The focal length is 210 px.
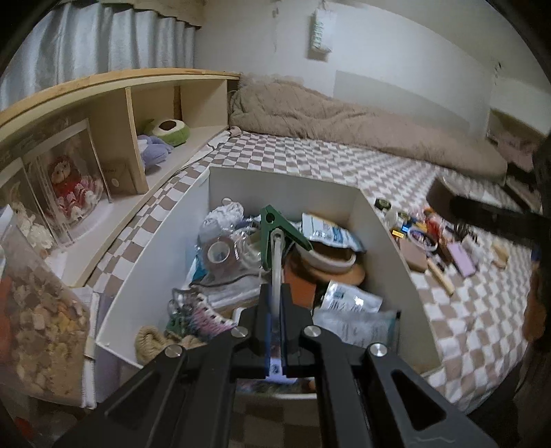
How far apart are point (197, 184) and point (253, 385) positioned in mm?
262

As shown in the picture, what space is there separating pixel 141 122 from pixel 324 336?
88.1cm

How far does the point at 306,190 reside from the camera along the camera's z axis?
0.348 metres

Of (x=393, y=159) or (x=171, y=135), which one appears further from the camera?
(x=393, y=159)

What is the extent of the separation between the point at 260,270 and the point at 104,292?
0.247m

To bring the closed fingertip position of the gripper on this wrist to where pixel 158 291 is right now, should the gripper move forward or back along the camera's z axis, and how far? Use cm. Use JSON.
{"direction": "forward", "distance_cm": 6.3}

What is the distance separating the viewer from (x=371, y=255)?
10.77 inches

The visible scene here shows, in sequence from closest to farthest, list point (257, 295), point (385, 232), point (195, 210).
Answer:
point (257, 295), point (385, 232), point (195, 210)

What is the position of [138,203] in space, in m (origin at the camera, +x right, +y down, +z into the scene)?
(-0.290, -0.072, 0.388)

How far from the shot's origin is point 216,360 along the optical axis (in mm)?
62

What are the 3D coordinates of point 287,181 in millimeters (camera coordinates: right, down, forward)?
(23, -90, 340)

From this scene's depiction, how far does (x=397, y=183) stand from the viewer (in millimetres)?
652

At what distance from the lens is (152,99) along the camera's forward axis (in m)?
0.620

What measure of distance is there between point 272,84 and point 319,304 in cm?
106.3

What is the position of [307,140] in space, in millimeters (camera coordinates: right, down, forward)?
(163, -453, 922)

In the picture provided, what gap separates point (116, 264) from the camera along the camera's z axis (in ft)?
0.924

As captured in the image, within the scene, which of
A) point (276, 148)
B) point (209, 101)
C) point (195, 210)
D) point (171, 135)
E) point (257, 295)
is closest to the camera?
point (257, 295)

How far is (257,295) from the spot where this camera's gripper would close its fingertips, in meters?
0.096

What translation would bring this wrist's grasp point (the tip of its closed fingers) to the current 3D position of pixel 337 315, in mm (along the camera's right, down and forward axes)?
(59, 37, 47)

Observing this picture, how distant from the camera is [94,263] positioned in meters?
0.264

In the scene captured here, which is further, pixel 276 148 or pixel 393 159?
pixel 393 159

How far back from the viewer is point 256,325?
0.084 m

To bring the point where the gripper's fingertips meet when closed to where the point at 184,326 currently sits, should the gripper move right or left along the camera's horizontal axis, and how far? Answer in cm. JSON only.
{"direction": "left", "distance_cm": 8.8}

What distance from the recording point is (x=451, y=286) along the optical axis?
29.6 centimetres

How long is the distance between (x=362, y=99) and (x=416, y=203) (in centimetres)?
89.4

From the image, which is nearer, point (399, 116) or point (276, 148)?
point (276, 148)

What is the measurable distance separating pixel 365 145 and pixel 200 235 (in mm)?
969
